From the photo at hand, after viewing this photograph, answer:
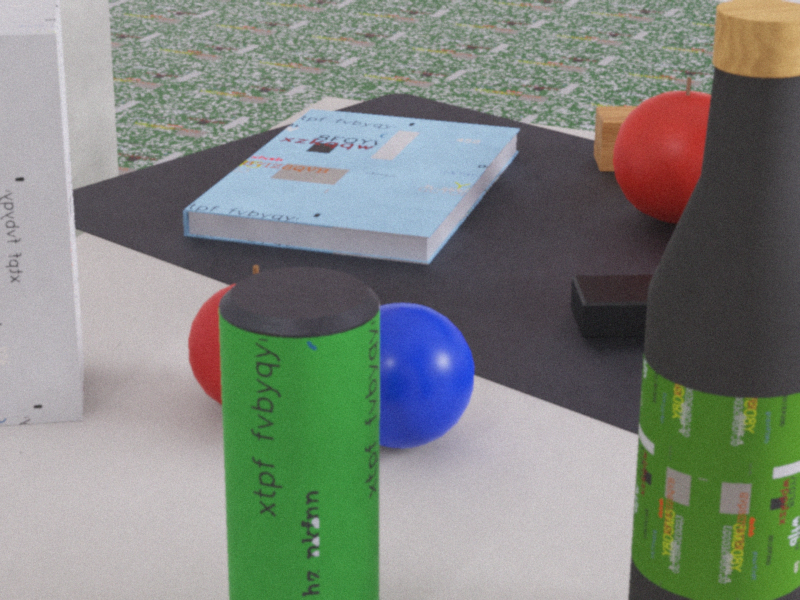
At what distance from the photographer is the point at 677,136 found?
98.8cm

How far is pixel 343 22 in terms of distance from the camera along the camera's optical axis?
5.251 metres

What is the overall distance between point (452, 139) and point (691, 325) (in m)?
0.591

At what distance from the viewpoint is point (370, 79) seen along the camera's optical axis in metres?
4.666

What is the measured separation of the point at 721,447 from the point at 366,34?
4.636m

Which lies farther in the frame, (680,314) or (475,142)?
(475,142)

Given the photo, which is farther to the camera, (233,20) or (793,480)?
(233,20)

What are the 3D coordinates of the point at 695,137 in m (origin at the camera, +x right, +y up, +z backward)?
(0.166, 0.091, -0.986)

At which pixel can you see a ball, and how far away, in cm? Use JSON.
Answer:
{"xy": [421, 375], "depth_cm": 73.2}

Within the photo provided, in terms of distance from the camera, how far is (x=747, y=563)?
57.3 centimetres

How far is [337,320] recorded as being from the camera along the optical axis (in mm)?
561

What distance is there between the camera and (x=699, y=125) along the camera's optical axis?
989 millimetres

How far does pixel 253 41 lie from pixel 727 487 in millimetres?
4571

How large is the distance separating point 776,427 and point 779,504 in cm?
2.9

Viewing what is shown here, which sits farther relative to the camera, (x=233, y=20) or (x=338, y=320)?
(x=233, y=20)

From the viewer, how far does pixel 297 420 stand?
56.7 cm

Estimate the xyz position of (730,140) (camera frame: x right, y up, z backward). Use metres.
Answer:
(0.101, 0.049, -0.537)

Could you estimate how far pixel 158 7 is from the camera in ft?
17.763
